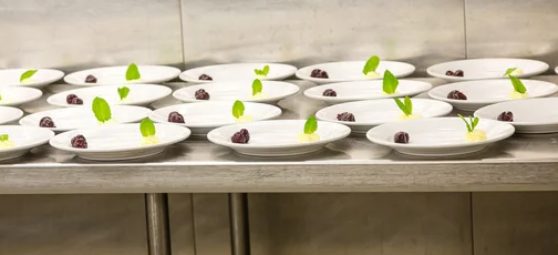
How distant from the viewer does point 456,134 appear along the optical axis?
1.90 metres

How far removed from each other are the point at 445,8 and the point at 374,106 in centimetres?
63

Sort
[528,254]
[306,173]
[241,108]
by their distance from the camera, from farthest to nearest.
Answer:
[528,254] → [241,108] → [306,173]

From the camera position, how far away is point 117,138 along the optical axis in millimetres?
2019

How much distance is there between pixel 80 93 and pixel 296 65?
633 mm

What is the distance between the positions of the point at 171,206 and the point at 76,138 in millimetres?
788

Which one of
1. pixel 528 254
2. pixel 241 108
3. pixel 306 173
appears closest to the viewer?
pixel 306 173

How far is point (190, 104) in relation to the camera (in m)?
2.26

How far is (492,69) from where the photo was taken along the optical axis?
2.59 meters

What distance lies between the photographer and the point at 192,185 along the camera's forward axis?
1.82 m

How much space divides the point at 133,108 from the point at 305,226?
2.08 feet

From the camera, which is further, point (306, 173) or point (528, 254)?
point (528, 254)

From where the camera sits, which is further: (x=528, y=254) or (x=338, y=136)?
(x=528, y=254)

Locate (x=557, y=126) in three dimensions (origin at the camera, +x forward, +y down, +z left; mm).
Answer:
(1885, -1, -541)

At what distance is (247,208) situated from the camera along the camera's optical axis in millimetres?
2545

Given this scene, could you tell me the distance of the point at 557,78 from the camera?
8.24 feet

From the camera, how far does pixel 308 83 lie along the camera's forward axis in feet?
8.62

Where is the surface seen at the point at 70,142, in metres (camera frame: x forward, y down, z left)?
(1.94, 0.03, 0.42)

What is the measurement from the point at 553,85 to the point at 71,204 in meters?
1.34

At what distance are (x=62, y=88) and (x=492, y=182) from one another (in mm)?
1436

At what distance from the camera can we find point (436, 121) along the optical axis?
196cm

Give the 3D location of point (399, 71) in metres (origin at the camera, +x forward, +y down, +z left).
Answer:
(2.56, -0.15, -0.32)

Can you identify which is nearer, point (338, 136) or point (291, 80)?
point (338, 136)
